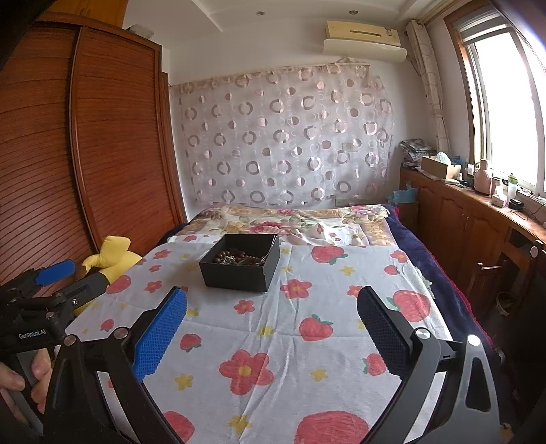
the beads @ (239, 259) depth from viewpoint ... 430 mm.
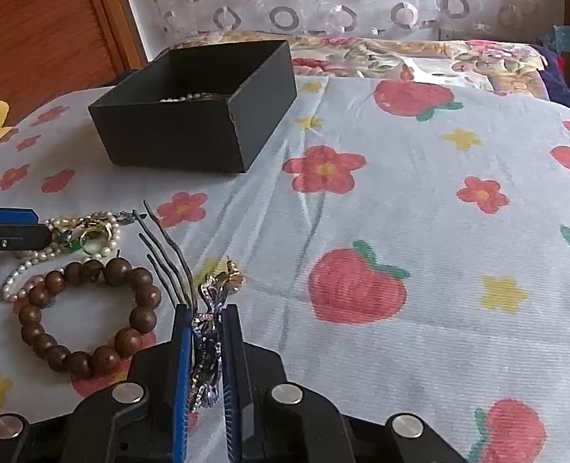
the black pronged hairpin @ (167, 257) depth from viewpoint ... 215 mm.
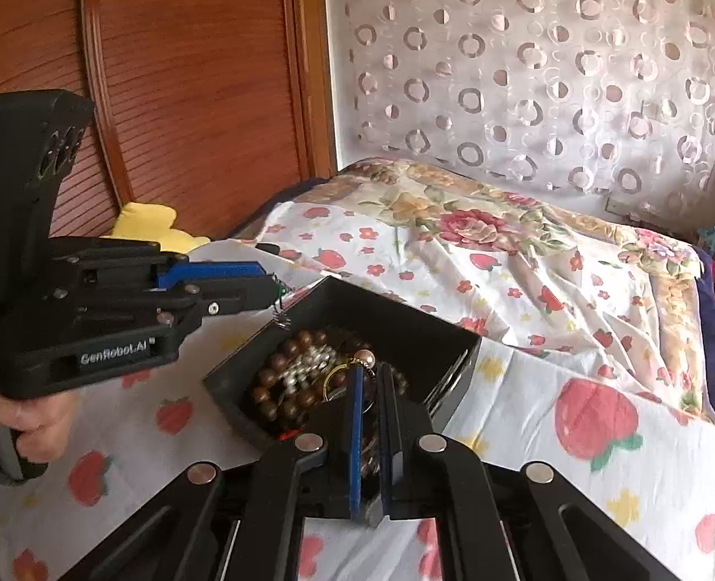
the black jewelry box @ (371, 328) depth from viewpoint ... 253 mm.
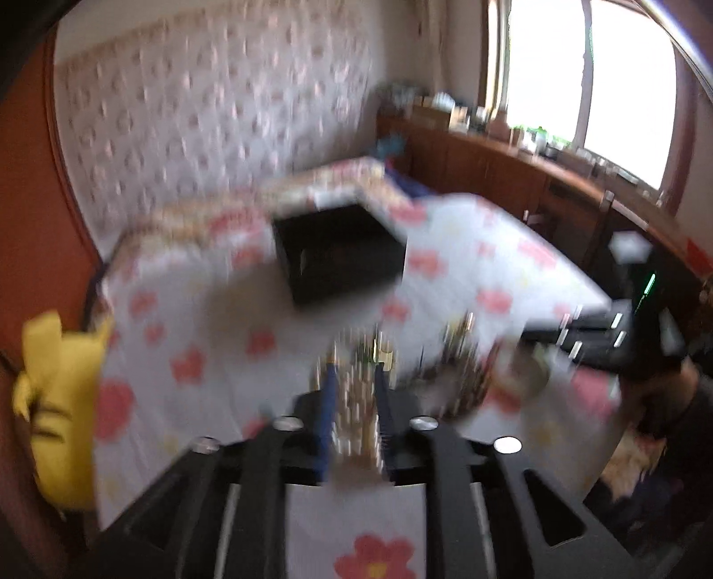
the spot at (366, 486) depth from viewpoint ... 165 mm.
